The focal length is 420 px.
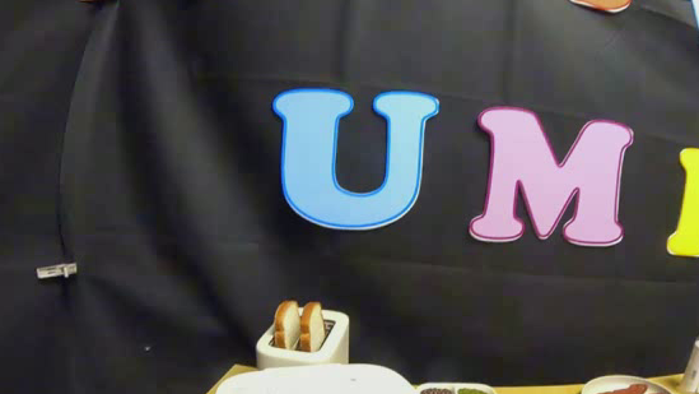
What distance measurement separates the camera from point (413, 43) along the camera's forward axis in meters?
0.786

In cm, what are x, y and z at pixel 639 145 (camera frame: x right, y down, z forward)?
(62.8, -14.5, 72.3)

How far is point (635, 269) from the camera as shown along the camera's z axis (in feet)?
2.379

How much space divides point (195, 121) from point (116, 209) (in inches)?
11.26

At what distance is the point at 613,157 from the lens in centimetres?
73.6

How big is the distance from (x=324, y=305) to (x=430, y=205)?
31.8 cm

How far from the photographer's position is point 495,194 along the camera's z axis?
30.50 inches

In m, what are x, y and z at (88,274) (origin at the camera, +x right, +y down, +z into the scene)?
(-0.614, 0.183, 0.791)

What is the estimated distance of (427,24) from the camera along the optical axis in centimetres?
78.2

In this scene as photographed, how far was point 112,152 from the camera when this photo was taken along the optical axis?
0.821 m

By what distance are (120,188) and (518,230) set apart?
34.33 inches

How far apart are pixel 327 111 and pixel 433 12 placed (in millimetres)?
335

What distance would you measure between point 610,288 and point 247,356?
83.1 cm

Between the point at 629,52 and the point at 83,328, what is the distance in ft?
4.786

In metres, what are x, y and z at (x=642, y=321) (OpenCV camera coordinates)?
(0.672, 0.318, 0.719)

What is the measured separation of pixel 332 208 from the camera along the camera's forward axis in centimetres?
80.7

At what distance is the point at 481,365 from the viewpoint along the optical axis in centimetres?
77.4

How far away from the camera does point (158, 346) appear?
2.705 feet
